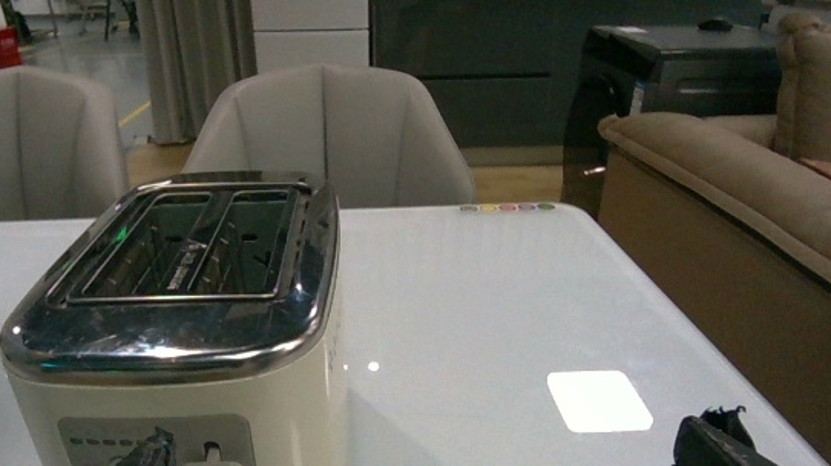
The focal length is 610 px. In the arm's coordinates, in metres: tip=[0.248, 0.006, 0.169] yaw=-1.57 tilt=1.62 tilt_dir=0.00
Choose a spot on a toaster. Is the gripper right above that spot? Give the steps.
Toaster: pixel (186, 373)
Spot straight below the gripper: below the picture
Gap right in the picture ≈ -0.076 m
Gap up in the picture ≈ 0.125 m
Picture right, in the arm's axes = (cos(yaw), sin(yaw)) = (cos(-1.57), sin(-1.57)) = (0.001, -1.000)
Picture up, in the arm's axes = (-sin(yaw), cos(yaw)) = (1.000, 0.001)
Move = gap right * picture right + gap up * picture up = -0.076 * (0.001, -1.000) + 0.125 * (1.000, 0.001) = (0.125, 0.076) m
Goal = tip + move = (0.248, 0.006) + (0.125, 0.076) = (0.373, 0.082) m
Distance to move = sqrt(0.125^2 + 0.076^2) = 0.146 m
Lined up (within 0.02 m)? 0.146 >= 0.02, so no
